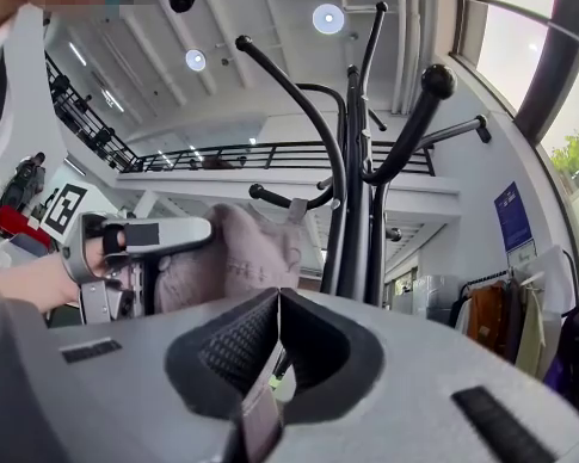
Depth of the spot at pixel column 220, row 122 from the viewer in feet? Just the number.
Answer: 13.1
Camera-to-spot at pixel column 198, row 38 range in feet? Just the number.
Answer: 8.7
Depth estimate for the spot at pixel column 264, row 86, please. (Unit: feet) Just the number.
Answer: 12.6
